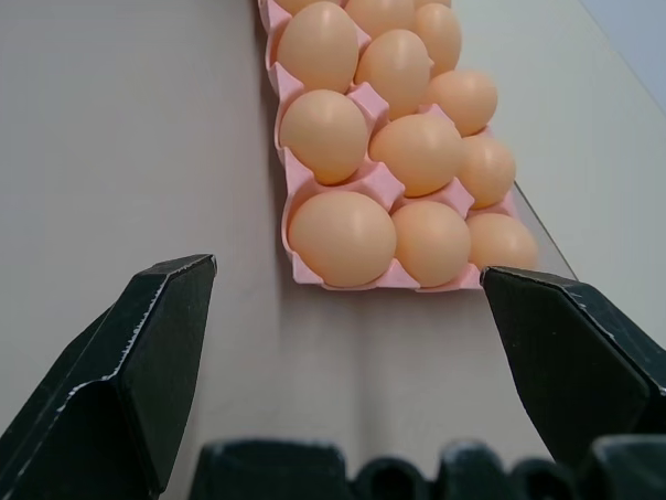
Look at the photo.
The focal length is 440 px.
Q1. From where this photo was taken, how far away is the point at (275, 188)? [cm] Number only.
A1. 21.2

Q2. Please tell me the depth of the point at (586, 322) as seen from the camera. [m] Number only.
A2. 0.068

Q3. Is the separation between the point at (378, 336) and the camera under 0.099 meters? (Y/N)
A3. N

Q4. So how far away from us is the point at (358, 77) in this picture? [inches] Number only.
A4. 9.0

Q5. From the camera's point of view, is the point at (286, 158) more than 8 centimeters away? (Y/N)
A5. Y

